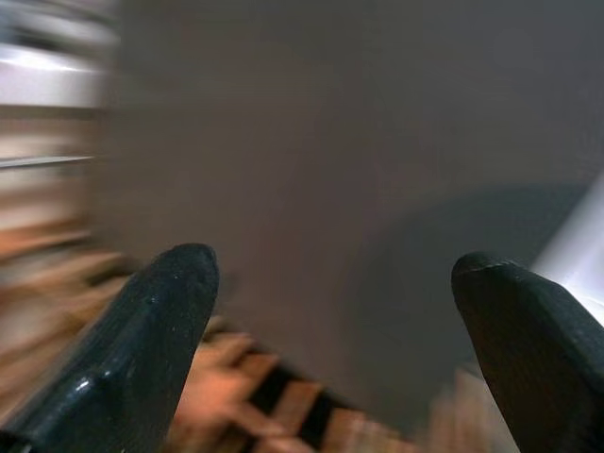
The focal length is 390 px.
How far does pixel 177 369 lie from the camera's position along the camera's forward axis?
7.7 centimetres

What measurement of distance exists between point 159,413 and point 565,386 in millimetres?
69

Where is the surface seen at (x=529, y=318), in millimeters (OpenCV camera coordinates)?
(41, 17, 70)

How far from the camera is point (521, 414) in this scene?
2.84 inches

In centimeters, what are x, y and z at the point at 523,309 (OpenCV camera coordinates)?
(4.1, 1.5, 7.2)

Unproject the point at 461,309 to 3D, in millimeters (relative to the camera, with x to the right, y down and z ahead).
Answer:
(41, 21, 98)

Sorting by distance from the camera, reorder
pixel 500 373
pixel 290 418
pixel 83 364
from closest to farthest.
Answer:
pixel 83 364 < pixel 500 373 < pixel 290 418

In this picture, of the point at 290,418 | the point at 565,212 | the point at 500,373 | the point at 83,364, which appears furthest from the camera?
the point at 290,418

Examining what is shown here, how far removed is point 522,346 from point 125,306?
0.072 m

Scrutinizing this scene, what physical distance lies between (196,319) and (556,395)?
71mm

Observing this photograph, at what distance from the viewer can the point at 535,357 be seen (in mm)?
67

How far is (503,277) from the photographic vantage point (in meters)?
0.080

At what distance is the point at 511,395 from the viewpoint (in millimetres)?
76

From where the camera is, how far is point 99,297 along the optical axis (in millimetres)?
367

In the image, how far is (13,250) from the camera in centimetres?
38.1

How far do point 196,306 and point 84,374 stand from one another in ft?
0.110

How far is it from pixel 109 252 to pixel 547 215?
381 millimetres

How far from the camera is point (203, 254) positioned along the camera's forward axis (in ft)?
0.301

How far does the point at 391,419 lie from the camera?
1.118 feet

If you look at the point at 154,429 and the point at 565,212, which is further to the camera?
the point at 565,212

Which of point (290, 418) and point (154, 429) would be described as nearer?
point (154, 429)

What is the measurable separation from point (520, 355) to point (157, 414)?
0.068m

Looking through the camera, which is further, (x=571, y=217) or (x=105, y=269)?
(x=105, y=269)
